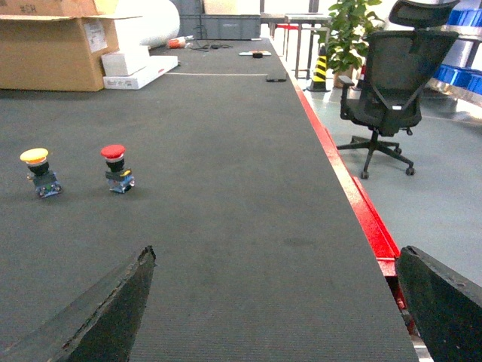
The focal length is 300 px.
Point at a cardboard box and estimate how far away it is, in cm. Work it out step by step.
Location: (124, 62)
Edges: (123, 49), (130, 75)
Size in the image = √((130 - 123)² + (75 - 49)²) = 27 px
Actual size ≈ 10.1 cm
Depth = focal length × actual size / size in the image = 300 × 10.1 / 27 = 112.2 cm
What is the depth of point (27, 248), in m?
0.412
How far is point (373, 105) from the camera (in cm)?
205.5
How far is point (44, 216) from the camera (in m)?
0.473
